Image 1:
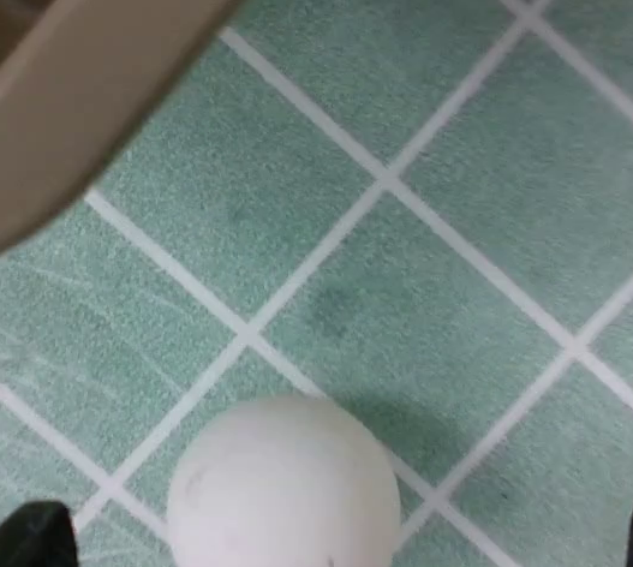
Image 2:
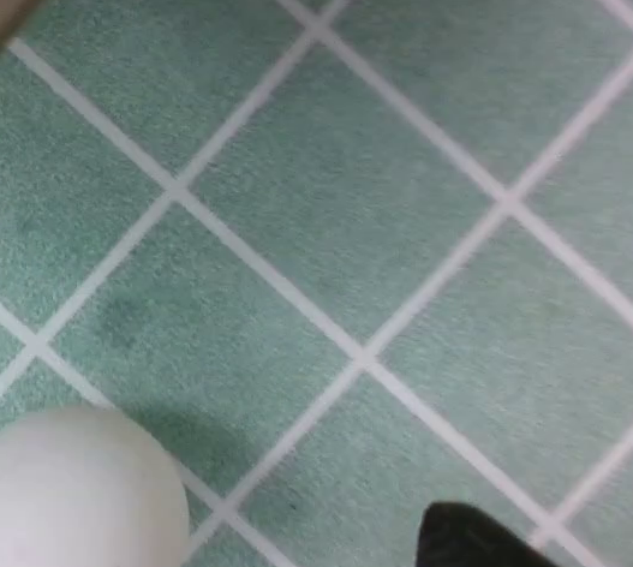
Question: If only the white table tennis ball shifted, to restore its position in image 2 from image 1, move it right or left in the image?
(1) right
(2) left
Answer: (2)

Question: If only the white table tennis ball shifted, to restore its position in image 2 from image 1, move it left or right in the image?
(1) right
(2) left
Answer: (2)

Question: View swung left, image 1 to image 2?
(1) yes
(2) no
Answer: (2)

